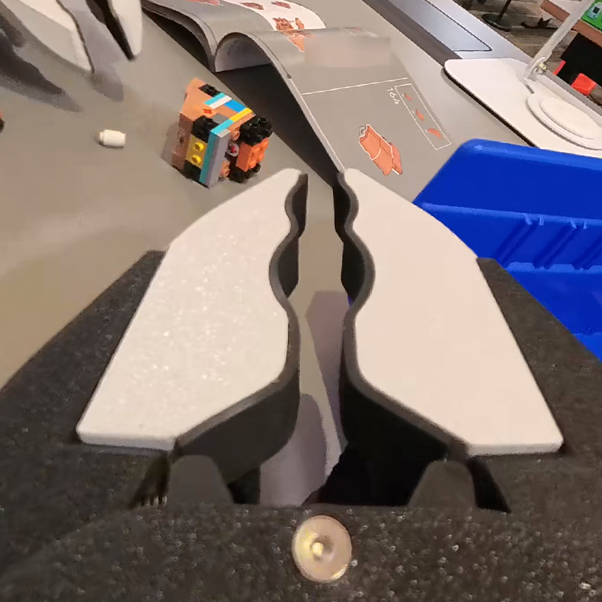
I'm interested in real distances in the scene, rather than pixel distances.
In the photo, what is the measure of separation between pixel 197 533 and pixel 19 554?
20 millimetres

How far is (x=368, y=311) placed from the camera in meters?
0.085

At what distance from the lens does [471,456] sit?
2.64 inches

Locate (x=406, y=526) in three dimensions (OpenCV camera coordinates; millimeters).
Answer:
(11, 23, 57)

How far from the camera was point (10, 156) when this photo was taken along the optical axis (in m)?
0.219

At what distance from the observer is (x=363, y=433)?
0.259 ft

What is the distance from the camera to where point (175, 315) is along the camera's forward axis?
8.5 cm

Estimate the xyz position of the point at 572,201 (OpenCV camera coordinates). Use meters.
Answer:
(0.102, -0.038, 0.175)

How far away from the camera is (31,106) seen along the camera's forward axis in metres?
0.240

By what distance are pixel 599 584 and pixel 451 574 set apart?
0.014 m

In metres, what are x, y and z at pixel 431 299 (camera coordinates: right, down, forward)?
(0.023, -0.001, 0.087)

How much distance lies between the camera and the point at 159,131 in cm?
25.9

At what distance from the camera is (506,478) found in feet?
0.213

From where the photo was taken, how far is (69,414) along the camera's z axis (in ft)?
0.237

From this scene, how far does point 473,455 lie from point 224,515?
1.25 inches
